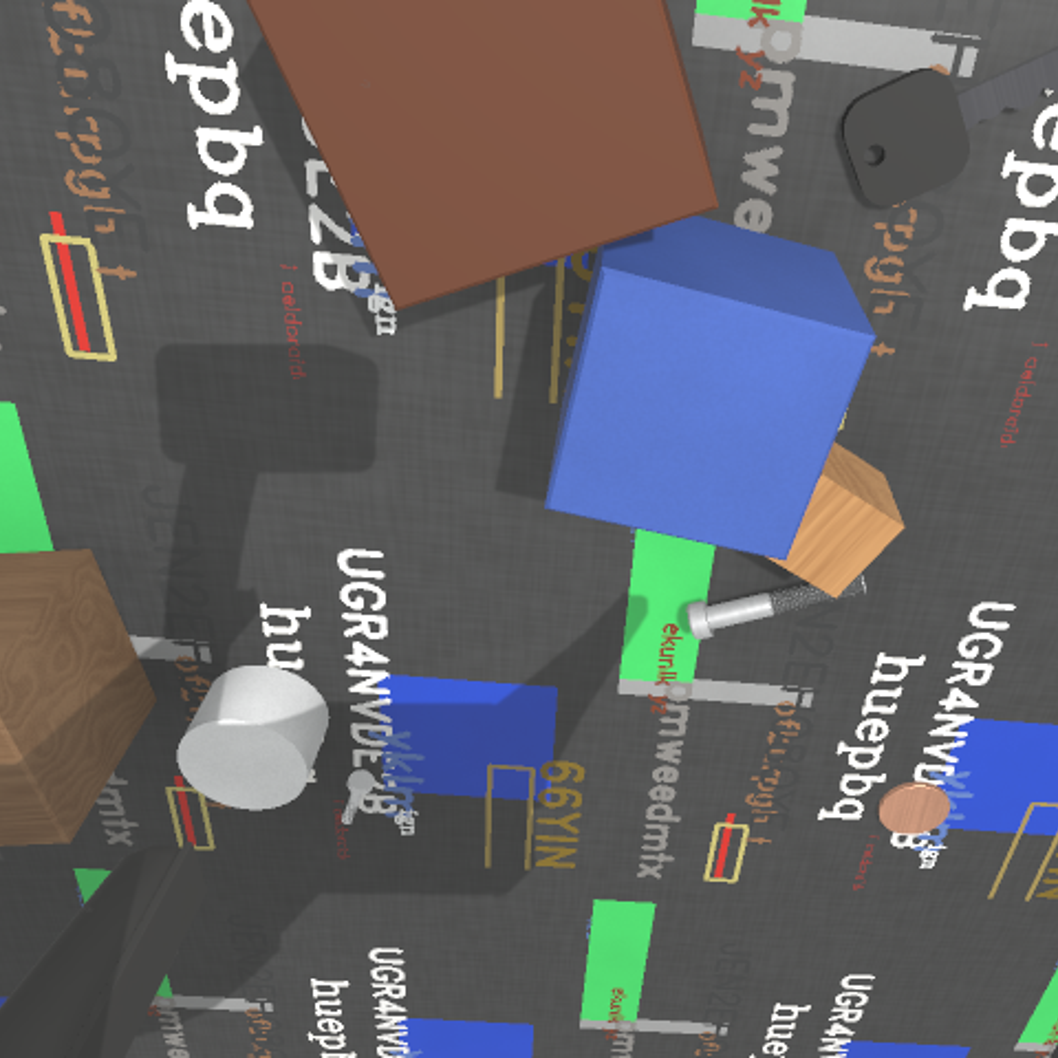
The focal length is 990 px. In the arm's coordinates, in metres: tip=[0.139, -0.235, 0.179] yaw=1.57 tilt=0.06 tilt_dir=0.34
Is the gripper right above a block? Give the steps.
Block: at (843, 523)
Going straight down, the gripper lands at: (654, 424)
Gap right in the image ≈ 0.040 m
Gap up in the image ≈ -0.036 m
Image right, in the arm's axes = (cos(yaw), sin(yaw)) = (cos(1.57), sin(1.57)) = (0.001, 1.000)
Image up, in the arm's axes = (-sin(yaw), cos(yaw)) = (-1.000, 0.001)
Move = gap right × image right + gap up × image up = 0.040 × (0.001, 1.000) + (-0.036) × (-1.000, 0.001) = (0.036, 0.040) m
New position = tip + move = (0.139, -0.235) + (0.036, 0.040) = (0.175, -0.195) m
Length of the move = √(0.036² + 0.040²) = 0.054 m
Lined up (within 0.02 m)? 0.054 ≥ 0.02, so no
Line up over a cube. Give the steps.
Cube: at (708, 384)
Going straight down, the gripper lands at: (654, 424)
Gap right in the image ≈ 0.009 m
Gap up in the image ≈ 0.007 m
Image right, in the arm's axes = (cos(yaw), sin(yaw)) = (cos(1.57), sin(1.57)) = (0.001, 1.000)
Image up, in the arm's axes = (-sin(yaw), cos(yaw)) = (-1.000, 0.001)
Move = gap right × image right + gap up × image up = 0.009 × (0.001, 1.000) + 0.007 × (-1.000, 0.001) = (-0.007, 0.009) m
New position = tip + move = (0.139, -0.235) + (-0.007, 0.009) = (0.132, -0.226) m
Length of the move = √((-0.007)² + 0.009²) = 0.011 m
Lined up already (within 0.02 m)? 0.011 < 0.02, so yes
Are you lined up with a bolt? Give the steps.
Bolt: at (757, 607)
Going straight down, the gripper lands at: (654, 424)
Gap right in the image ≈ 0.025 m
Gap up in the image ≈ -0.070 m
Image right, in the arm's axes = (cos(yaw), sin(yaw)) = (cos(1.57), sin(1.57)) = (0.001, 1.000)
Image up, in the arm's axes = (-sin(yaw), cos(yaw)) = (-1.000, 0.001)
Move = gap right × image right + gap up × image up = 0.025 × (0.001, 1.000) + (-0.070) × (-1.000, 0.001) = (0.070, 0.025) m
New position = tip + move = (0.139, -0.235) + (0.070, 0.025) = (0.209, -0.210) m
Length of the move = √(0.070² + 0.025²) = 0.074 m
Lined up (within 0.02 m)? 0.074 ≥ 0.02, so no
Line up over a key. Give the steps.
Key: at (940, 120)
Going straight down, the gripper lands at: (654, 424)
Gap right in the image ≈ 0.053 m
Gap up in the image ≈ 0.042 m
Image right, in the arm's axes = (cos(yaw), sin(yaw)) = (cos(1.57), sin(1.57)) = (0.001, 1.000)
Image up, in the arm's axes = (-sin(yaw), cos(yaw)) = (-1.000, 0.001)
Move = gap right × image right + gap up × image up = 0.053 × (0.001, 1.000) + 0.042 × (-1.000, 0.001) = (-0.042, 0.053) m
New position = tip + move = (0.139, -0.235) + (-0.042, 0.053) = (0.097, -0.182) m
Length of the move = √((-0.042)² + 0.053²) = 0.068 m
Lined up already (within 0.02 m)? 0.068 ≥ 0.02, so no
